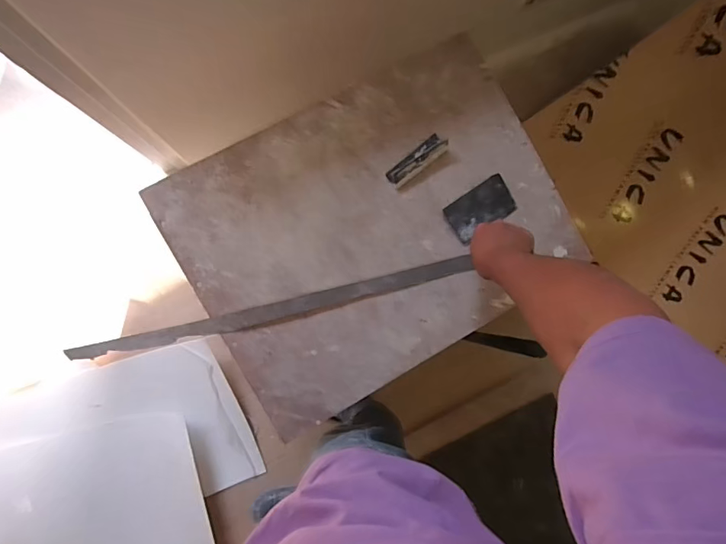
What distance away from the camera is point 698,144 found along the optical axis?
1200mm

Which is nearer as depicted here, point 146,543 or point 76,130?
point 146,543

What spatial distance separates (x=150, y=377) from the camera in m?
1.235

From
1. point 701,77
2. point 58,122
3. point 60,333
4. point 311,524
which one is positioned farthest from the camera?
point 60,333

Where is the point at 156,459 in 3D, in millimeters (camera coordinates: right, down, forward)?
(-581, 531, 1282)

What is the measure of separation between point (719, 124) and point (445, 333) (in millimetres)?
1085

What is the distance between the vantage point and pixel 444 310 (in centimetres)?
71.8

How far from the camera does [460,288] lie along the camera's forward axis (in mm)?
722

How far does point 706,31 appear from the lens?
3.696 ft

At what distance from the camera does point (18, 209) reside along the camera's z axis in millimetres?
1527

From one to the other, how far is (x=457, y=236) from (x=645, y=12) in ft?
4.155

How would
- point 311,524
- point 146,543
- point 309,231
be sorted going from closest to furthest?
point 311,524, point 309,231, point 146,543

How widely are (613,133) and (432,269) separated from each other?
3.155ft

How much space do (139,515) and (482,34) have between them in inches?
65.79

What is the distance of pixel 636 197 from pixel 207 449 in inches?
58.06

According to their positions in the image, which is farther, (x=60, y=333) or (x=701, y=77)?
(x=60, y=333)

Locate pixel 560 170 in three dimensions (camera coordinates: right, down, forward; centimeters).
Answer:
(64.7, -33.1, 138.6)

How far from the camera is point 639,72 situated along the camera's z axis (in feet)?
4.048

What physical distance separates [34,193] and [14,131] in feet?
0.666

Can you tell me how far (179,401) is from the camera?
1252 mm

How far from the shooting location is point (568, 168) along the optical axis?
1377mm

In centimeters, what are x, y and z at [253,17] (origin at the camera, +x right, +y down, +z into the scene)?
(-18.6, -44.0, 76.8)

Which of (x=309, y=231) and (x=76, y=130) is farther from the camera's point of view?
(x=76, y=130)
